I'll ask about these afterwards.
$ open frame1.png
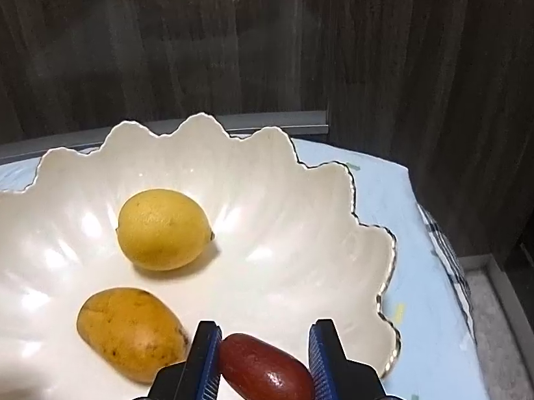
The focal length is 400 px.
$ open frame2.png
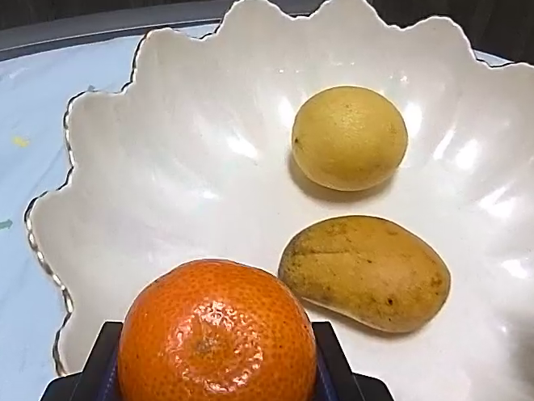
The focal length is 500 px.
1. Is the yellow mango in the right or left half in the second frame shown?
right
